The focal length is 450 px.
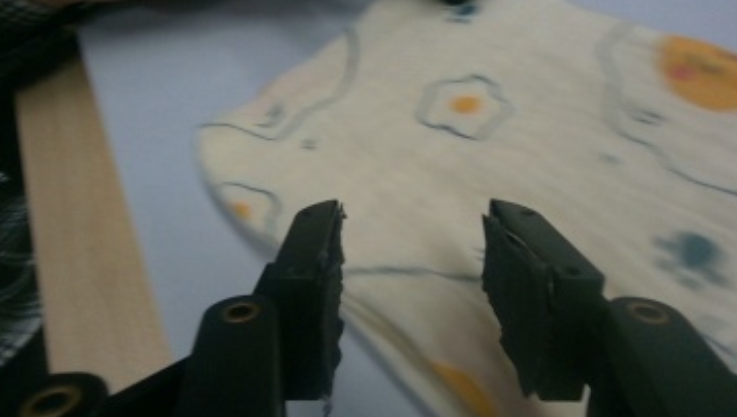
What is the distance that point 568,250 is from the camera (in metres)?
0.077

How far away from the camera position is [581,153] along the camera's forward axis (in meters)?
0.147

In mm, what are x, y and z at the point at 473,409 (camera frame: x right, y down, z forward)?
(28, 53, 117)

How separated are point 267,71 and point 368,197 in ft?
0.262

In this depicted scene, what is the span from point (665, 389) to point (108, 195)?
0.195 meters

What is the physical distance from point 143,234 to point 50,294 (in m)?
0.044

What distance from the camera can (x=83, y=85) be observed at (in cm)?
21.8

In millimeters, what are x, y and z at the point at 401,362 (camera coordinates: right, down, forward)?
(9, 44, 127)

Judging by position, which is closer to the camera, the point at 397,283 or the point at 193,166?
the point at 397,283

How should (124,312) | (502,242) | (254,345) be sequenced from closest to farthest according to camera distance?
(254,345), (502,242), (124,312)

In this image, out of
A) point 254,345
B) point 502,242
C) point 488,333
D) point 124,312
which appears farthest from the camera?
point 124,312

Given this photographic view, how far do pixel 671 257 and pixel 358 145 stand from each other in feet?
0.345

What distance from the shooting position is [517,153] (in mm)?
151

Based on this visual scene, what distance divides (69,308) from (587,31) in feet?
0.725

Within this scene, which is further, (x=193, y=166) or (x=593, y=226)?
(x=193, y=166)

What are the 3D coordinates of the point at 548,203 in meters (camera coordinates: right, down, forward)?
(0.057, -0.002, 0.140)

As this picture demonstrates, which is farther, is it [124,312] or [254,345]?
[124,312]

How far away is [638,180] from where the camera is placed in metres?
0.139

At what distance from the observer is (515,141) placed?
0.154 meters

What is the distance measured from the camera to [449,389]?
0.121 metres

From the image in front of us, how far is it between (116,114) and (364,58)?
0.111 m

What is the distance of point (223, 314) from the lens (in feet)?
0.223

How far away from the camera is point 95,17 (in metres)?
0.234
